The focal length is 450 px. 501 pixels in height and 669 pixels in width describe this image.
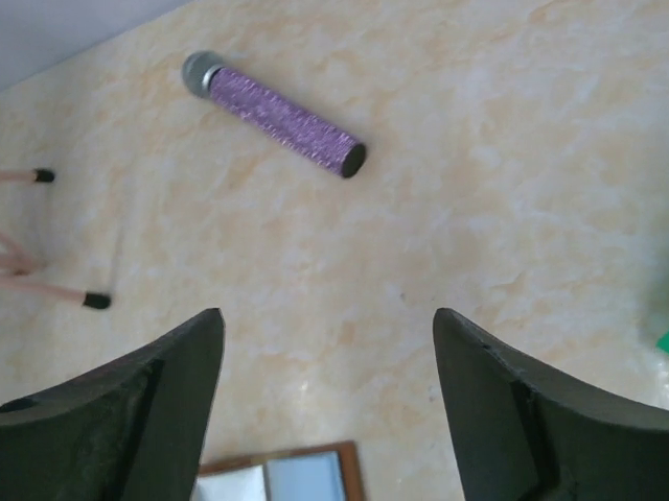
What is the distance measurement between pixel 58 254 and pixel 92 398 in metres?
0.60

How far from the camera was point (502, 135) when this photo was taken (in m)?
0.36

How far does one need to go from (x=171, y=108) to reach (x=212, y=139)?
0.09 metres

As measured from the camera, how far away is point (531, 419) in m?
0.08

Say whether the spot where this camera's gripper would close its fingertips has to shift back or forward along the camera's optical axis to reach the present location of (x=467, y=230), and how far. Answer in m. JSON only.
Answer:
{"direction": "forward", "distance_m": 0.213}

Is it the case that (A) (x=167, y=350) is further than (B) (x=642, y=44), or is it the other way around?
(B) (x=642, y=44)

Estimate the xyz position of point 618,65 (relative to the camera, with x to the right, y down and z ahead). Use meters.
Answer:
(0.215, -0.141, 0.337)

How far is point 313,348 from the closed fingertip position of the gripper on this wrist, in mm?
261

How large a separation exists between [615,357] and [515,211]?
0.12 metres

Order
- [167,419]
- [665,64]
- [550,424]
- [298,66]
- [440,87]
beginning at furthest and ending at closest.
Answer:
[298,66], [440,87], [665,64], [167,419], [550,424]

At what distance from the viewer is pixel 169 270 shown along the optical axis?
49.5cm

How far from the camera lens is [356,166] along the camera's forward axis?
40.9cm

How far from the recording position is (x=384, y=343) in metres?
0.37

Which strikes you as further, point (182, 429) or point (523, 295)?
point (523, 295)

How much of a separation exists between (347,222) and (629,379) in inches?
9.64

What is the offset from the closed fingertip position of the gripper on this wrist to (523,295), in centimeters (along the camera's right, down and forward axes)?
(14.3, 1.2, 18.5)

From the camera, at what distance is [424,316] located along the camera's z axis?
1.193 ft

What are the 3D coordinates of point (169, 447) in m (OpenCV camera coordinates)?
(-0.036, 0.043, 0.099)

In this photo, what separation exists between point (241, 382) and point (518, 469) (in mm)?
376

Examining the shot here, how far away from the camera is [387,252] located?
38.8 cm

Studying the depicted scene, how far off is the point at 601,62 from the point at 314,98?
25.3 cm

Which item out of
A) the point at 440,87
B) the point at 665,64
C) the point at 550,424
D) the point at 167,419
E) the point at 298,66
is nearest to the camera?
the point at 550,424

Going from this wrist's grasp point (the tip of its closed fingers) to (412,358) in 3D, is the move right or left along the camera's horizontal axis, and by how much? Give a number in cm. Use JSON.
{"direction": "right", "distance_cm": 6.4}

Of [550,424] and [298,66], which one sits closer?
[550,424]

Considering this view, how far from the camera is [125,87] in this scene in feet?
1.95

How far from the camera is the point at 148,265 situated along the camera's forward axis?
0.51 m

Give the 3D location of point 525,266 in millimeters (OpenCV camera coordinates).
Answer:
(144, 12, 338)
